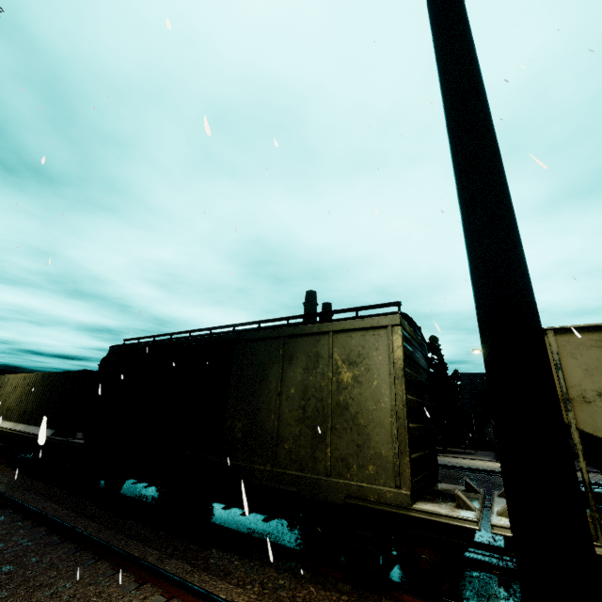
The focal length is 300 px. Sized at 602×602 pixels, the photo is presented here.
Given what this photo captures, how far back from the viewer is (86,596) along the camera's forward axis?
464 cm

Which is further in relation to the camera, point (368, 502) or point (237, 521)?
point (237, 521)

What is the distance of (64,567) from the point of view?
5414 mm

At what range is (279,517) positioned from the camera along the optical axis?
8555 millimetres

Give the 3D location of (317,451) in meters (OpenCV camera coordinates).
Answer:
(0.34, 3.09, 6.16)

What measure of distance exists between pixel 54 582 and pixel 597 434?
8.71m

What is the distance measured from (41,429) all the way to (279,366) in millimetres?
6195

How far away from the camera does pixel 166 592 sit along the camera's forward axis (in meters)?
4.71

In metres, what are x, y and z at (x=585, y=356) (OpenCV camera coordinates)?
(4.31, 0.83, 4.56)

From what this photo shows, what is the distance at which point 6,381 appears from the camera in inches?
687

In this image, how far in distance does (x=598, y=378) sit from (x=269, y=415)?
5.94 m

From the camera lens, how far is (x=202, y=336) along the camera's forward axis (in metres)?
9.09

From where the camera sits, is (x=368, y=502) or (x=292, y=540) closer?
(x=368, y=502)

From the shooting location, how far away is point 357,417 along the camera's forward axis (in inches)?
235

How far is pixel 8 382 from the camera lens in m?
17.1

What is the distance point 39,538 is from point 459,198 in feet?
32.5

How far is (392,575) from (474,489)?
2.37 metres

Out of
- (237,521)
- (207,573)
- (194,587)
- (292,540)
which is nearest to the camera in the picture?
(194,587)

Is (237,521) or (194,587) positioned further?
(237,521)

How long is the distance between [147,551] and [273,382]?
4306mm

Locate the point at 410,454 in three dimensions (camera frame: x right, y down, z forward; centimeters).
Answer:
(195, 274, 536)

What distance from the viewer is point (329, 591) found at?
5160 mm

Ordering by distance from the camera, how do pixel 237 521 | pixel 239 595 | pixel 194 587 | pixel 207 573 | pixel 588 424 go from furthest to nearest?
pixel 237 521 → pixel 207 573 → pixel 239 595 → pixel 194 587 → pixel 588 424
